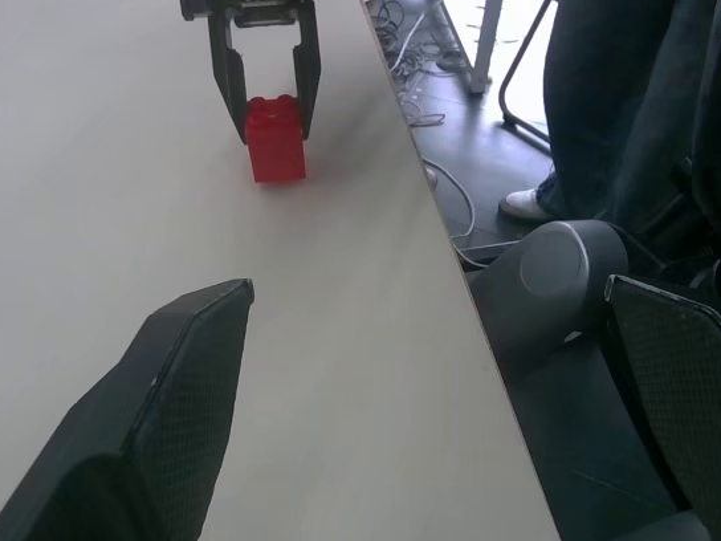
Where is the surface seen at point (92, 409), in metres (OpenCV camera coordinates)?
(-0.031, 0.016, 0.062)

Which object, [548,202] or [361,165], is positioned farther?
[548,202]

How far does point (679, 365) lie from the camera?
0.078 m

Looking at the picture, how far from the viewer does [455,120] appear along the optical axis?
4.601ft

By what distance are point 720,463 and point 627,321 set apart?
0.029m

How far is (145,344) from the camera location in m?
0.071

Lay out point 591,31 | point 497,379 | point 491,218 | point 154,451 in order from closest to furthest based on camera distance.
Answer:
point 154,451
point 497,379
point 591,31
point 491,218

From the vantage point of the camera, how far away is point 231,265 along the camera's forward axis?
10.60 inches

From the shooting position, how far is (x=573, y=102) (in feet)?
2.832

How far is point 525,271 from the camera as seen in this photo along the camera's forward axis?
47.0 centimetres

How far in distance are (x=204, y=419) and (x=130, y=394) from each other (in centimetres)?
1.4

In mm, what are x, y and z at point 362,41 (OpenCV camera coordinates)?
(2, -171, 385)

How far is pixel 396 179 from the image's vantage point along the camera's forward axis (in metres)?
0.300

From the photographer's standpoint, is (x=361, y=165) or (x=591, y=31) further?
(x=591, y=31)

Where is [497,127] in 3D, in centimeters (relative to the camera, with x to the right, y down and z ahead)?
(36.7, -38.2, 137.9)

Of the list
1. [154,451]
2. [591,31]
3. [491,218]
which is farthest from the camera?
[491,218]

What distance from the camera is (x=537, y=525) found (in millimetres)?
191

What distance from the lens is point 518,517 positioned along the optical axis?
0.193 metres

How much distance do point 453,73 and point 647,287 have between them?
1562 mm

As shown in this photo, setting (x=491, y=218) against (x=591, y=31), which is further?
(x=491, y=218)

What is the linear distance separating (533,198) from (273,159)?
96.6 centimetres

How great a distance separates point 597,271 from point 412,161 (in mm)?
207
